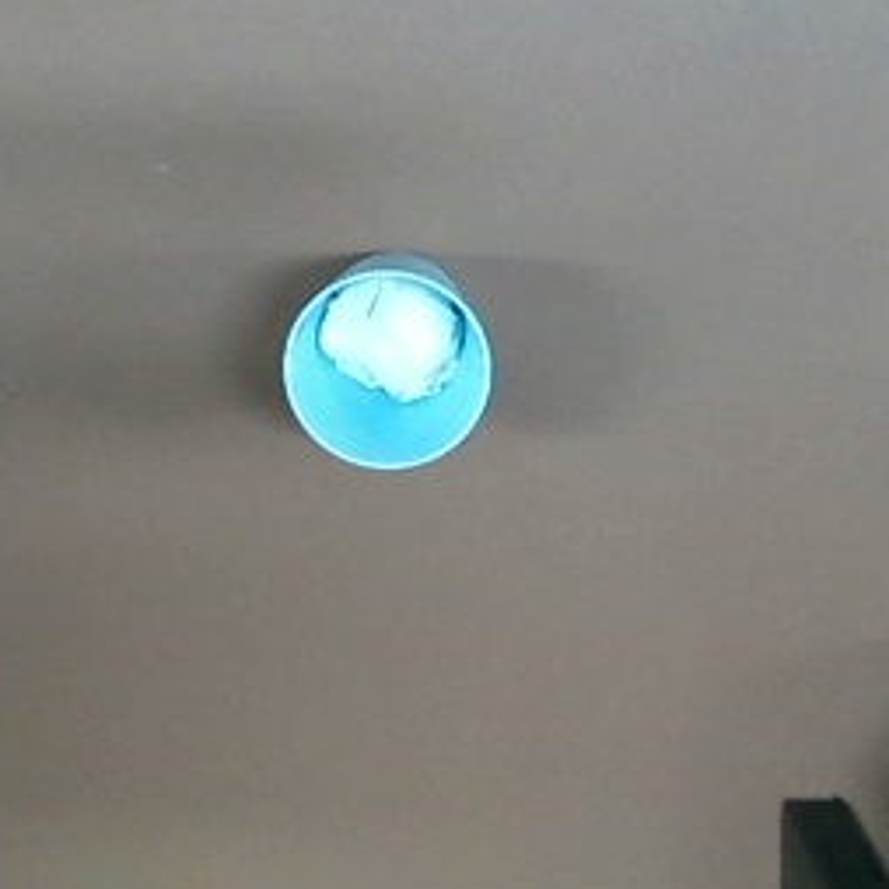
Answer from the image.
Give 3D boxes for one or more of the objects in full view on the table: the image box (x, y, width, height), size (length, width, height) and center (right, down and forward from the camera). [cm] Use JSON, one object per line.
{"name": "small blue cup", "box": [284, 252, 210, 220], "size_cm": [7.9, 7.4, 6.0], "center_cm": [-2.4, -3.5, 55.4]}

